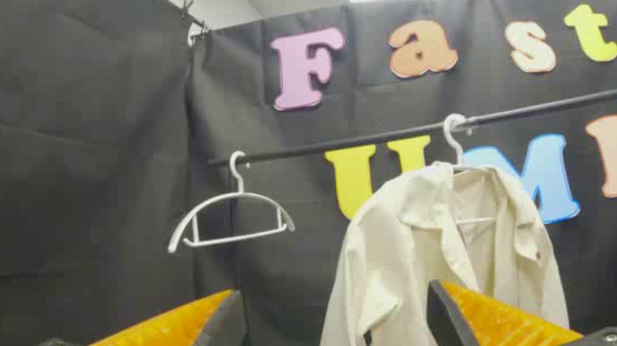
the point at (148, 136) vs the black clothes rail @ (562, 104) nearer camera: the black clothes rail @ (562, 104)
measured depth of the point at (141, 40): 1121 millimeters
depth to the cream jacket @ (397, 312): 479 millimeters
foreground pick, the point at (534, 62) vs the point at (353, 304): the point at (353, 304)
